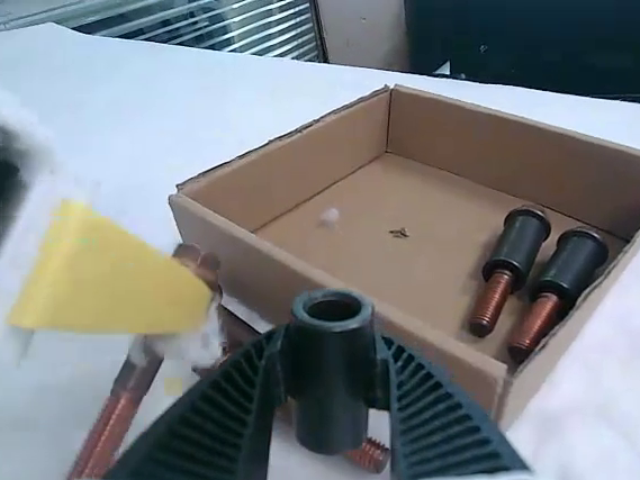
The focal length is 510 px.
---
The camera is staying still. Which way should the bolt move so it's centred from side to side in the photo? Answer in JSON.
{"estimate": "left"}
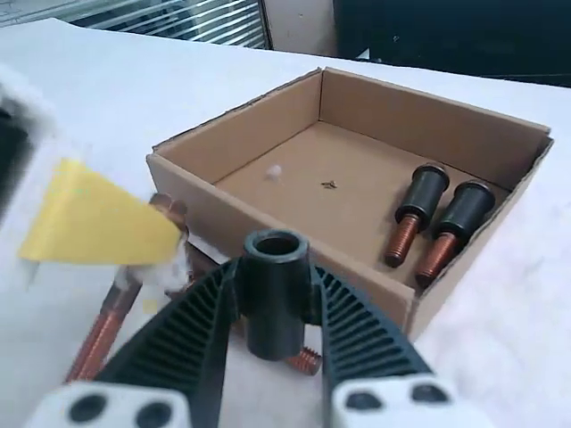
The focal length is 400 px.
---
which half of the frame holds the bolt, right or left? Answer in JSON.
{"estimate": "right"}
